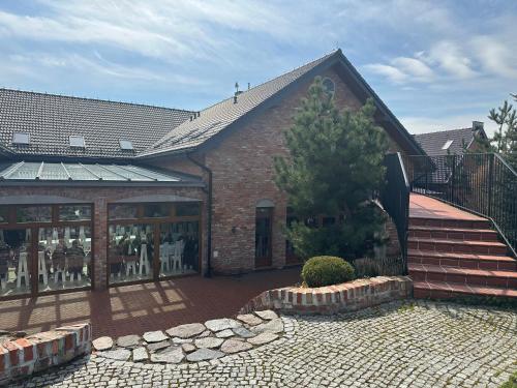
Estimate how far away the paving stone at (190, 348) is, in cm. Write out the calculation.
Edge pixels: (181, 347), (196, 347)
Actual size: about 21.5 cm
Apparent size = 196 - 181 = 15 px
Focal length: about 370 px
Distance from the camera = focal length * actual size / apparent size = 370 * 21.5 / 15 = 530.3 cm
